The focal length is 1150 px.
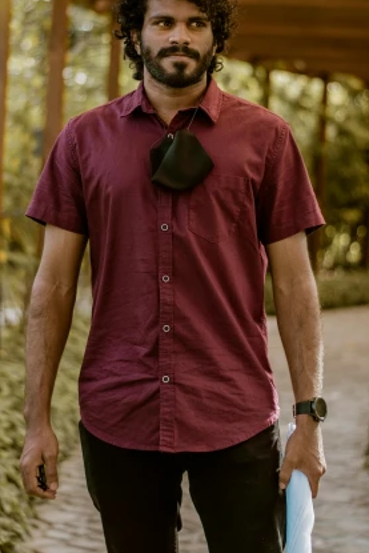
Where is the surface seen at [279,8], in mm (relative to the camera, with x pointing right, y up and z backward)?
(823, 2326, -9946)

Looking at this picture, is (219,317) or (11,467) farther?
(11,467)

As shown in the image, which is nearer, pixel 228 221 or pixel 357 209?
pixel 228 221

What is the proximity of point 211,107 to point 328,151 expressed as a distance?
48.0 ft

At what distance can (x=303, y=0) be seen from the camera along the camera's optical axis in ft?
29.9

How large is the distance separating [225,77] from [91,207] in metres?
12.5

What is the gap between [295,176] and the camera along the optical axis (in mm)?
2538

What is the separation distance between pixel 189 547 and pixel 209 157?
2.90 meters

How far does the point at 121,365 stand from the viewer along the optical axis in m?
2.47

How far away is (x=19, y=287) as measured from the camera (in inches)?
330

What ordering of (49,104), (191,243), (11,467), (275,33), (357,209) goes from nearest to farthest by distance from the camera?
(191,243) → (11,467) → (49,104) → (275,33) → (357,209)

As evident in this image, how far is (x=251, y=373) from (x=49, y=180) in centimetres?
62

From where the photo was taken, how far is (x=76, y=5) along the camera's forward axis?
9.59m

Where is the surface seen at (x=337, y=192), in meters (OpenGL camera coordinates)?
(2.27, 1.25, -17.13)

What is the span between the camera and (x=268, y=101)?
14843 mm

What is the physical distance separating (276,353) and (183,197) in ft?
27.8

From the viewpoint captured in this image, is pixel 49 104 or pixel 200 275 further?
pixel 49 104

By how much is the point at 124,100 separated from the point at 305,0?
6849 mm

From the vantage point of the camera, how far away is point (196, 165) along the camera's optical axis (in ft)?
7.91

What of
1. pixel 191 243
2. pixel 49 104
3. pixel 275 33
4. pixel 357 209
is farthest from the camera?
pixel 357 209

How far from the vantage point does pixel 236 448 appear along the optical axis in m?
2.43

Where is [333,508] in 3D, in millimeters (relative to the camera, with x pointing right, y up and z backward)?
(721, -1119, -5655)

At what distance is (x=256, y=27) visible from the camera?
431 inches
